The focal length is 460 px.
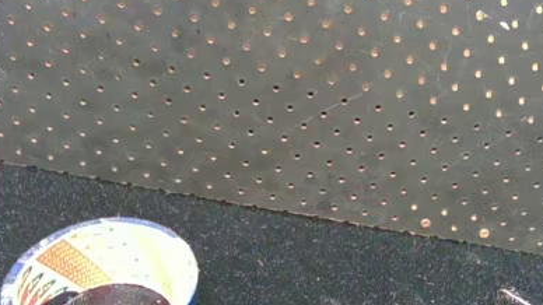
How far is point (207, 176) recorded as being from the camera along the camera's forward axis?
14.99 inches

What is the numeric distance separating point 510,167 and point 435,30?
124 mm

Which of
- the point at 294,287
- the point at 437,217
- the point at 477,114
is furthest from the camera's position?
the point at 437,217

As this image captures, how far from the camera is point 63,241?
9.60 inches

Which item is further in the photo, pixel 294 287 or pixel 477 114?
pixel 477 114

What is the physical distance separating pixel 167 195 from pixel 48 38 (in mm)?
145

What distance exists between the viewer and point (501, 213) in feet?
1.192

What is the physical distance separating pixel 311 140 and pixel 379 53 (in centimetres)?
8.3

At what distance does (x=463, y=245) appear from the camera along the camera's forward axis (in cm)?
36.5

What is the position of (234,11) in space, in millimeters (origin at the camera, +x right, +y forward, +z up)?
(-26, 323, 98)

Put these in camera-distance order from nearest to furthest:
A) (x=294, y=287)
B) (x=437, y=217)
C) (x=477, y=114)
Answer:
(x=294, y=287)
(x=477, y=114)
(x=437, y=217)

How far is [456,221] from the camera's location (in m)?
0.371

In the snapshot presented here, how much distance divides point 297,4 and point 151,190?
0.601 feet

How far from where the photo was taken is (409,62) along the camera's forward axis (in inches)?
12.75

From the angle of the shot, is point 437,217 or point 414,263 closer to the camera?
point 414,263

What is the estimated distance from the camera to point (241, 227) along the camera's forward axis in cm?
34.8

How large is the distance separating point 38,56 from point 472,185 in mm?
347

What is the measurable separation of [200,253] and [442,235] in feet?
0.664

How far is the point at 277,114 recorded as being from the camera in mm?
351

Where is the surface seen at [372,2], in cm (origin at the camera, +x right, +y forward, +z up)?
(6.9, 31.0, 10.3)

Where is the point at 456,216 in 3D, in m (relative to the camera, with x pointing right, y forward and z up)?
(0.153, 0.369, -0.052)

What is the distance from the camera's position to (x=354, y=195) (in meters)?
0.371
